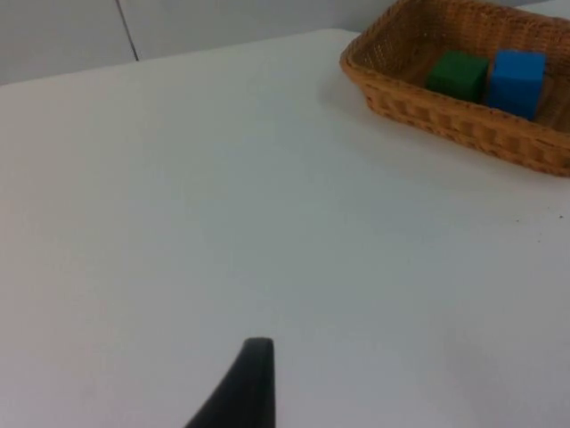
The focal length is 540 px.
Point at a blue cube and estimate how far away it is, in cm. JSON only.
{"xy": [517, 76], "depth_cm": 55.0}
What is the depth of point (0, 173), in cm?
60.9
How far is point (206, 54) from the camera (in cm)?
73.8
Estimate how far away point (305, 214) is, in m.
0.535
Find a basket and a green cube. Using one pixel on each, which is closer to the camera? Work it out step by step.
Basket: at (390, 58), depth ≈ 65.2 cm
Green cube: at (458, 76), depth ≈ 56.0 cm
Depths: 56.0 < 65.2
Closer: green cube
